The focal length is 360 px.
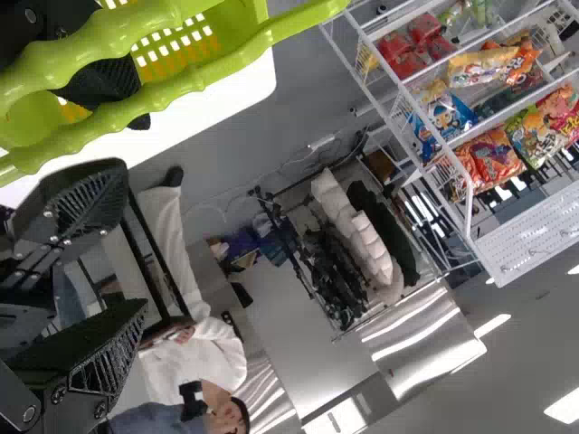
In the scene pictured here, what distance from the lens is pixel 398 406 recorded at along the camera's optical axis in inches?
137.30

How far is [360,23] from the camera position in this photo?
1824 mm

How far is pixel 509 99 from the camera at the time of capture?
1513mm

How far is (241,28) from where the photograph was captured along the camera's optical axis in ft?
1.121

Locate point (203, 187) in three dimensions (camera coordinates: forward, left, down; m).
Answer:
(2.762, 0.665, -0.202)

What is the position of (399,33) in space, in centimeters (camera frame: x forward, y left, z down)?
(147.8, -46.3, -75.8)

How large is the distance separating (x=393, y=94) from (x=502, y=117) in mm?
1610

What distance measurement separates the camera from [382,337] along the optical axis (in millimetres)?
3478

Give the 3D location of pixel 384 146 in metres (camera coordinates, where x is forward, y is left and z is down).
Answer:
(3.852, -1.042, -0.734)

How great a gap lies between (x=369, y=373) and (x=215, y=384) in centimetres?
343.8

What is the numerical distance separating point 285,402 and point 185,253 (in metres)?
2.091

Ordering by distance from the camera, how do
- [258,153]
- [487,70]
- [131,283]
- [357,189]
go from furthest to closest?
[357,189] → [258,153] → [131,283] → [487,70]

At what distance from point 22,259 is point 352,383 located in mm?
5200

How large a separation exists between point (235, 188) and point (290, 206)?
879mm

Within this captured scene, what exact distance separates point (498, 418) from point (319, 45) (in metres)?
3.243

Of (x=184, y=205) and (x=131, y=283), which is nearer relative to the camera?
(x=131, y=283)

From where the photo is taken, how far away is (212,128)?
2.156 meters

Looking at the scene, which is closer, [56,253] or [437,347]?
[56,253]

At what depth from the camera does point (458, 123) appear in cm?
139.5

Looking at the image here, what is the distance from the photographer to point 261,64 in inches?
28.11

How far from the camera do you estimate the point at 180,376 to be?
191.6 centimetres

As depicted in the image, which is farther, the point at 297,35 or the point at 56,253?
the point at 297,35

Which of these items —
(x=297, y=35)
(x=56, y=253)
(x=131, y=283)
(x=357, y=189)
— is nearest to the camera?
(x=56, y=253)
